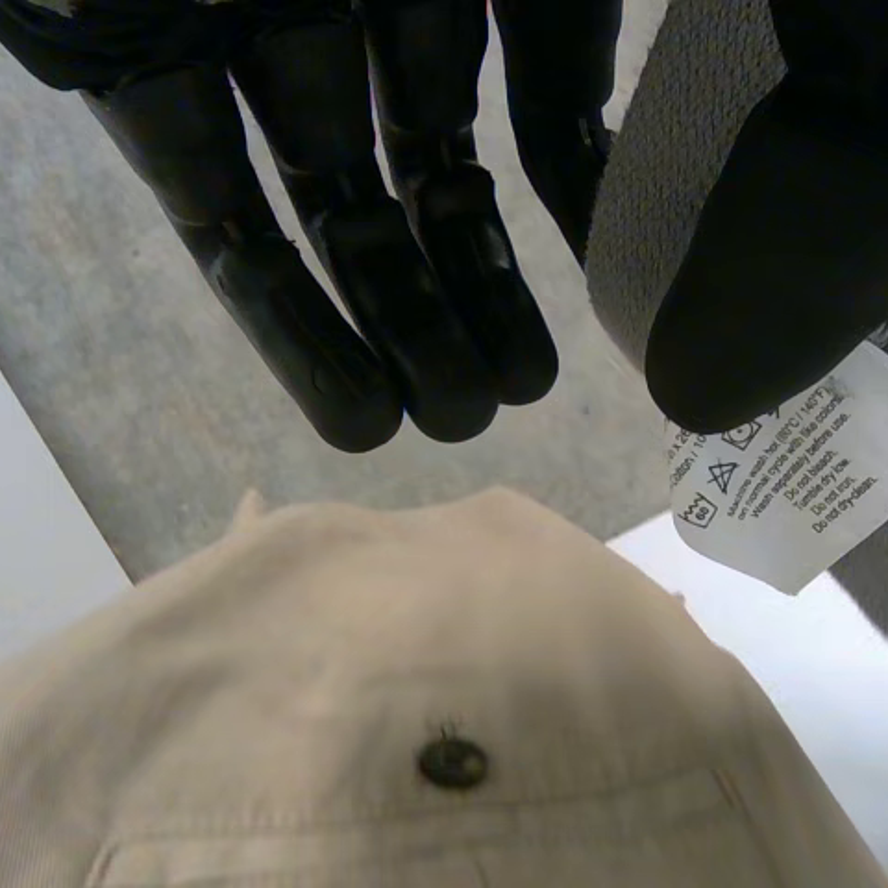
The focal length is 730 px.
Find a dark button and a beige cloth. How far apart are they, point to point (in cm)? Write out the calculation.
Dark button: at (452, 759), depth ≈ 16.7 cm
Beige cloth: at (398, 722), depth ≈ 17.9 cm
Gap across the image ≈ 1.5 cm
Depth gap = 17.9 - 16.7 = 1.2 cm
Distance = √(gap across the image² + depth gap²) = √(1.5² + 1.2²) = 1.9 cm
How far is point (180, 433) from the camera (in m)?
0.53
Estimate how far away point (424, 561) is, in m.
0.29
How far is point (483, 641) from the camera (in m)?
0.22
